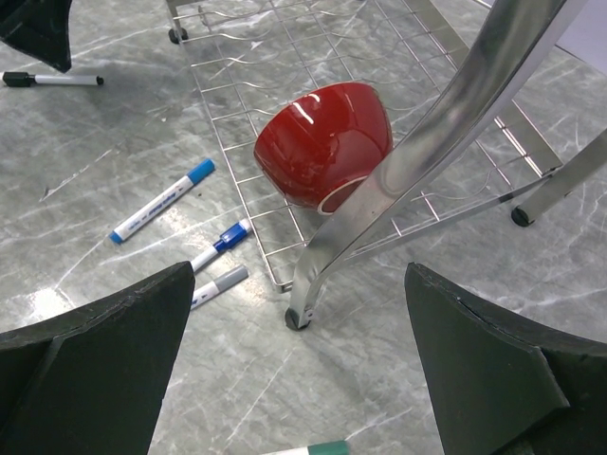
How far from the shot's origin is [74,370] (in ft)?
0.251

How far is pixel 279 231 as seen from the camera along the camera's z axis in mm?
368

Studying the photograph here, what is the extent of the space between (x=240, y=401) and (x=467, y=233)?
0.269 metres

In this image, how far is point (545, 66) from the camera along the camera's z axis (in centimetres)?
49.6

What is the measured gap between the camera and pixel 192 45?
0.469m

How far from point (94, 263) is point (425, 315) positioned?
0.324 m

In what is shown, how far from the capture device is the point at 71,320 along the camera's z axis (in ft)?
0.291

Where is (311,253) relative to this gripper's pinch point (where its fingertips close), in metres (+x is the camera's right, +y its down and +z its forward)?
(0.006, -0.003, 0.057)

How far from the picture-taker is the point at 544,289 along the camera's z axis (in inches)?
14.25

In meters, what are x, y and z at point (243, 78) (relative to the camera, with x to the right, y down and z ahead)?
(-0.082, -0.179, 0.451)

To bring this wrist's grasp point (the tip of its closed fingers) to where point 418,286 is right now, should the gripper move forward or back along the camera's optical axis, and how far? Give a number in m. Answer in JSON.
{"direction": "back", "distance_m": 0.019}

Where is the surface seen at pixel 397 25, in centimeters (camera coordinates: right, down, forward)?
(12.0, -27.6, 51.0)

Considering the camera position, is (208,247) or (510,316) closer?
(510,316)

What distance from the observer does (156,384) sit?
0.116 meters

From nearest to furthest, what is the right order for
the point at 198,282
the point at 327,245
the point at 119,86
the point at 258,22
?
the point at 327,245, the point at 198,282, the point at 119,86, the point at 258,22

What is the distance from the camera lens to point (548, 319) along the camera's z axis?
1.145 feet

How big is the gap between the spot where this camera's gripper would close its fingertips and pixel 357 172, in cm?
13.9

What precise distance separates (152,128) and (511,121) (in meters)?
0.377

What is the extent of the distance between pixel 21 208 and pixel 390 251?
1.196 ft

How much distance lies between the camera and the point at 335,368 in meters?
0.319

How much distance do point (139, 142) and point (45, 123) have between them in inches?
4.27

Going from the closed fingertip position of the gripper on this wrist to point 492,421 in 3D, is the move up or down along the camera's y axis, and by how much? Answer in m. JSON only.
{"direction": "down", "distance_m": 0.023}

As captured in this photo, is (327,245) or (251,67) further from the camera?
(251,67)

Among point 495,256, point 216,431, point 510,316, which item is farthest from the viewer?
point 495,256

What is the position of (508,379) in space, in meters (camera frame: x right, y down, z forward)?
(0.038, 0.030, 0.071)

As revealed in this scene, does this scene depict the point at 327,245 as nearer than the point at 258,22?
Yes

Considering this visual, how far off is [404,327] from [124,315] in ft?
0.931
